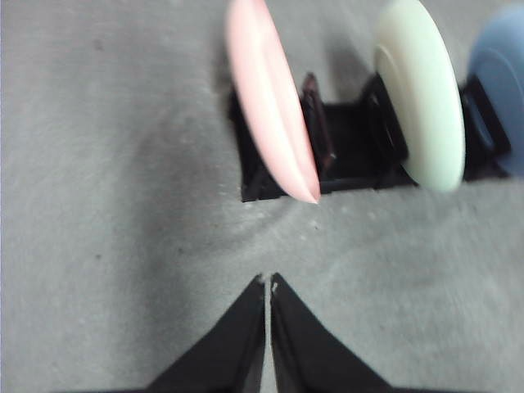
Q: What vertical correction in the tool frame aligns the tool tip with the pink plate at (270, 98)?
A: up 1.7 inches
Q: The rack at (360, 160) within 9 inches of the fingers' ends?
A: no
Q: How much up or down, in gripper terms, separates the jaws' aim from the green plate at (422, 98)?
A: up 1.6 inches
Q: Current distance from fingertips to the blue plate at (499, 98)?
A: about 16.1 inches
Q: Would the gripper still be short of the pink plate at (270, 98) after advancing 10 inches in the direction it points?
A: no
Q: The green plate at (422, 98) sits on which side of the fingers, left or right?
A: right
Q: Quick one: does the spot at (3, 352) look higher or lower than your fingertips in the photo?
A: lower
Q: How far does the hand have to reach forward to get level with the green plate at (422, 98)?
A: about 8.1 inches
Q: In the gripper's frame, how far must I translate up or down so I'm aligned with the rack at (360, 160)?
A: down 1.7 inches
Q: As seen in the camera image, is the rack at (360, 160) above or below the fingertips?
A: above
